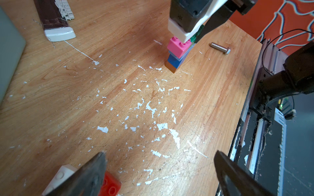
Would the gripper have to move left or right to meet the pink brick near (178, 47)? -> Confirmed: right.
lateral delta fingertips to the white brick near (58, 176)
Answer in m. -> I'd say 0.133 metres to the left.
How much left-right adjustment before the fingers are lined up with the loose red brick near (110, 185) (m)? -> Maybe 0.068 metres to the left.
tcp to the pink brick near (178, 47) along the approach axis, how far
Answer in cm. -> Roughly 16.2 centimetres.
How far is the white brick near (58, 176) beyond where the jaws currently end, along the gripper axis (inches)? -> The white brick near (58, 176): 0.9 inches.
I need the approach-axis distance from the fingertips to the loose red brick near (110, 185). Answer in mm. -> I'd say 22 millimetres.
